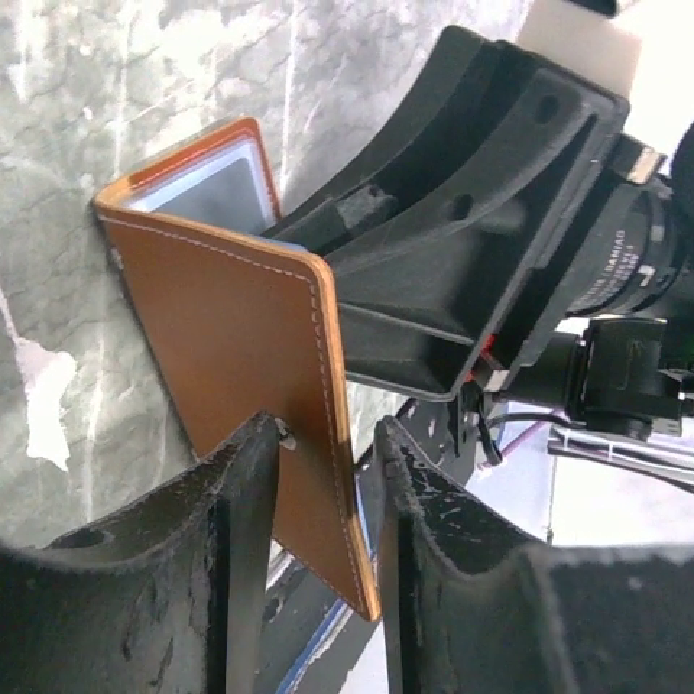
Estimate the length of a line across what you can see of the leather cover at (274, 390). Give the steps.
Real span ≈ 14.9 cm
Edge pixels: (174, 150), (370, 618)
Span in pixels = √((370 − 174)² + (618 − 150)²) = 507 px
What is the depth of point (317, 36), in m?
0.245
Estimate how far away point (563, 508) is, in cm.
106.5
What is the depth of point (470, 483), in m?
0.529
